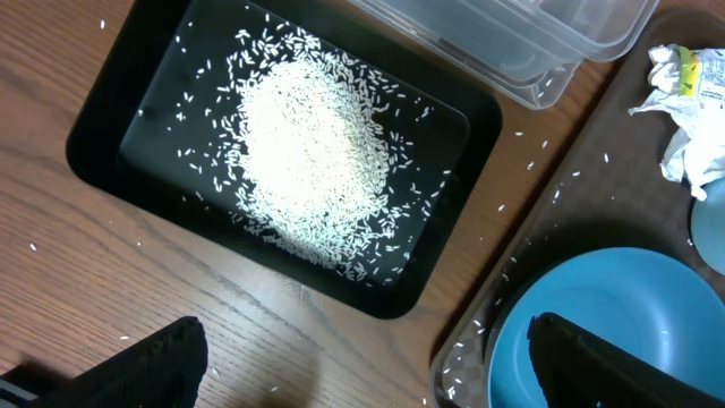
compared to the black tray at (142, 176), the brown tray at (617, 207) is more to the right in this shot.
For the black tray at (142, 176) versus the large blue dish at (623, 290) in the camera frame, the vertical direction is up.
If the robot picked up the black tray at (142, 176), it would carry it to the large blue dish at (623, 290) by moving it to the right in the frame.
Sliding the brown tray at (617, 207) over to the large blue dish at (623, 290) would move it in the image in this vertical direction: down.
